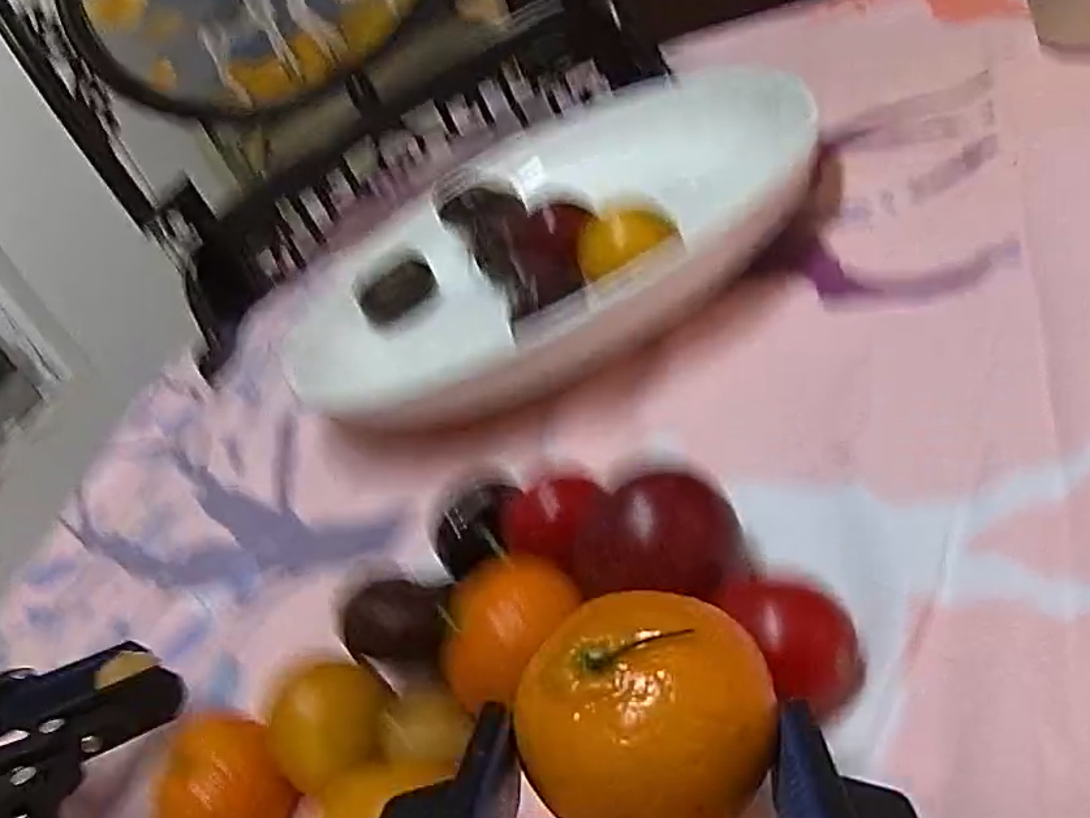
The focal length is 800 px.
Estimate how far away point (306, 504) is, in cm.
30.5
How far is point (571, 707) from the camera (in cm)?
10.7
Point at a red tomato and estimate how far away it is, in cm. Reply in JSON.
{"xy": [810, 649], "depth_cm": 14.0}
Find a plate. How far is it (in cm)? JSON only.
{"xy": [716, 149], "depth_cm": 35.1}
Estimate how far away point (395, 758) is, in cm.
16.9
